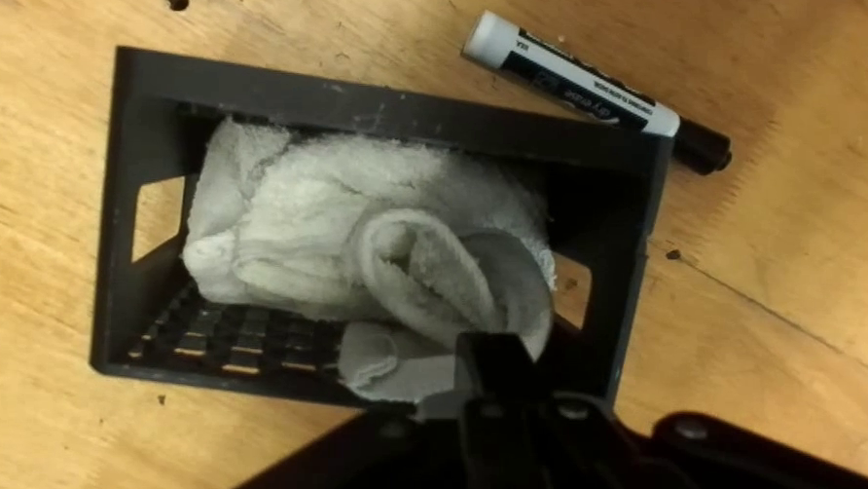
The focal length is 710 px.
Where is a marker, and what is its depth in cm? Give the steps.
Position in the image: (499, 48)
Opposite edges: (472, 31), (730, 160)
Span in pixels = sqrt((730 - 472)**2 + (160 - 31)**2) = 288 px
Real span ~ 12.0 cm
Depth = focal length * real span / span in pixels = 710 * 12.0 / 288 = 29.6 cm
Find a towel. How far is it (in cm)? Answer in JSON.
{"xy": [370, 231], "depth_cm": 18.5}
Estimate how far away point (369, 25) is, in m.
0.291
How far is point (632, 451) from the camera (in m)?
0.110
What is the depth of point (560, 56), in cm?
28.1
